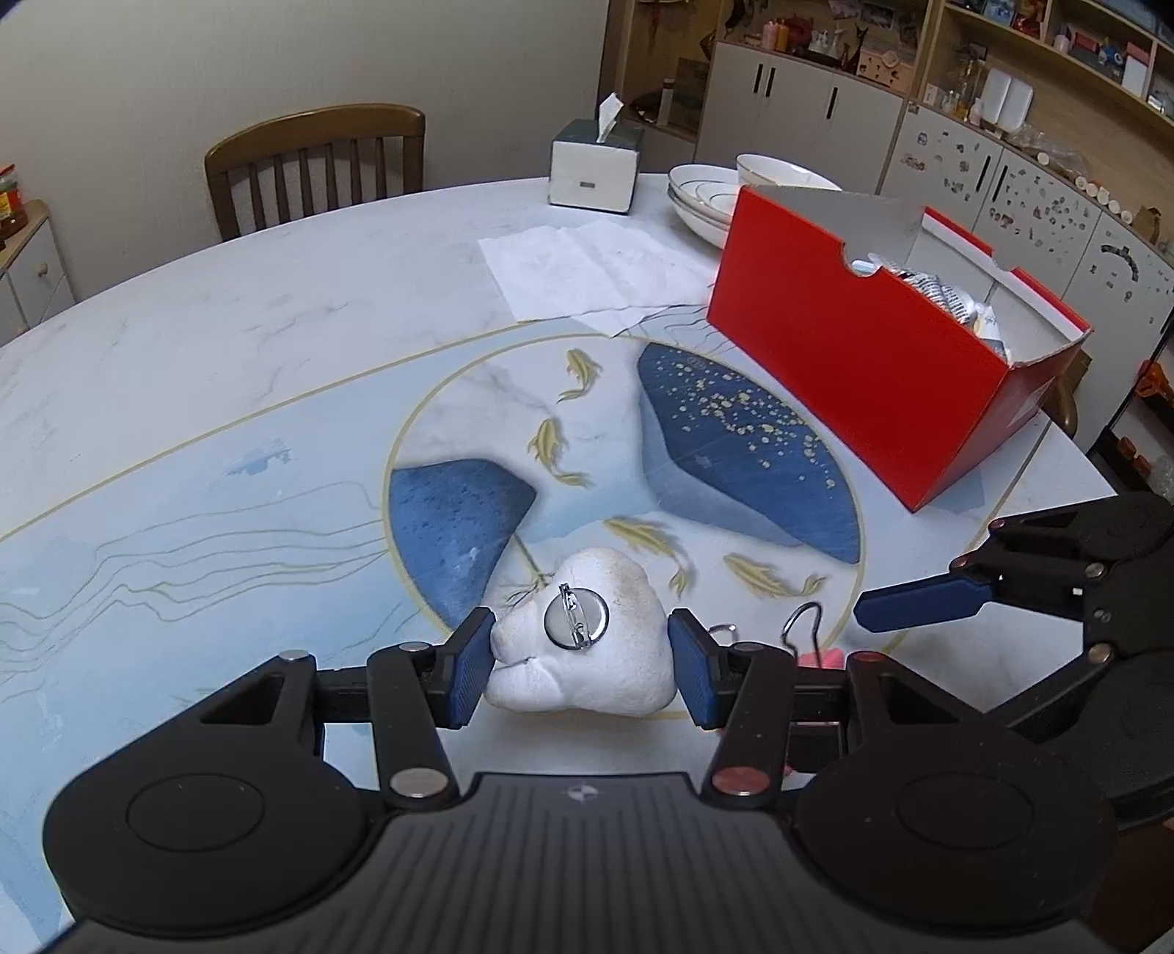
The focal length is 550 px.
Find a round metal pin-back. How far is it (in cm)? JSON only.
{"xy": [577, 614], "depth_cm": 14.7}
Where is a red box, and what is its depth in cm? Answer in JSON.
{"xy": [874, 359], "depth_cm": 27.0}
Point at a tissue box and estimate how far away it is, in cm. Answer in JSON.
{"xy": [593, 173], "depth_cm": 48.3}
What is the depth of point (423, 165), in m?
1.042
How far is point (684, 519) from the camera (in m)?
0.258
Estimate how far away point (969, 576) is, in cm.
15.9
